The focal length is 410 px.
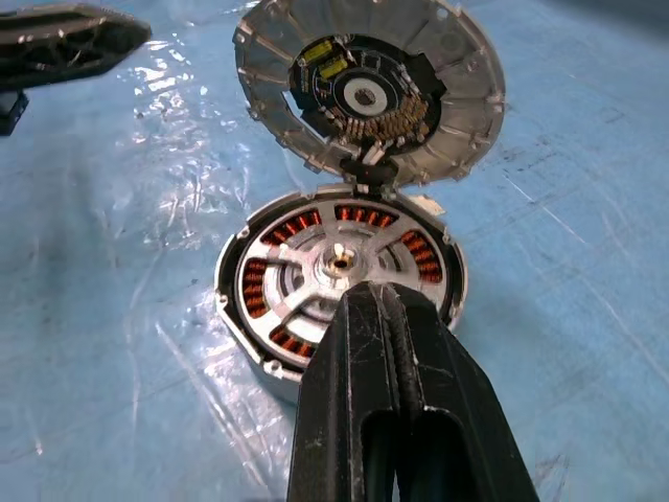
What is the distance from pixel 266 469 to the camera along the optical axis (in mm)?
147

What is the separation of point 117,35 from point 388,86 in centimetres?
10.8

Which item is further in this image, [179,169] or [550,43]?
[550,43]

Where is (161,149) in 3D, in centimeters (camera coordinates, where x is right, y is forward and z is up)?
(-11.5, 28.2, 7.1)

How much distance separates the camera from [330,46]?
0.420 feet

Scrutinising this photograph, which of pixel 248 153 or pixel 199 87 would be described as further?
pixel 199 87

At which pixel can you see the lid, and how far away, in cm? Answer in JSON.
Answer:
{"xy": [368, 89], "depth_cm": 13.8}

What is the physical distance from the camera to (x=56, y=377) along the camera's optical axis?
7.00 inches

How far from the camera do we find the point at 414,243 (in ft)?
0.538

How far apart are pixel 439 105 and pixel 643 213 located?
147 mm

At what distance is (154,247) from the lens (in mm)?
223

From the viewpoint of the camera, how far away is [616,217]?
208mm

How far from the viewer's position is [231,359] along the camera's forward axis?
6.92 inches

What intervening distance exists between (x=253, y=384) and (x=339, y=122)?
0.109m

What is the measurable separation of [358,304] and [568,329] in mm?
129

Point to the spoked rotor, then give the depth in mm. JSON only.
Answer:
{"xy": [338, 269], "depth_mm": 156}

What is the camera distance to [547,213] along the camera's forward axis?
0.697 feet

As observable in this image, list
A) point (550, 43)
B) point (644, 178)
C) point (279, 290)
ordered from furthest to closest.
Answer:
point (550, 43) → point (644, 178) → point (279, 290)

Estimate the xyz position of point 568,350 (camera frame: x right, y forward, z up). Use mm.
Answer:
(96, 164, -40)
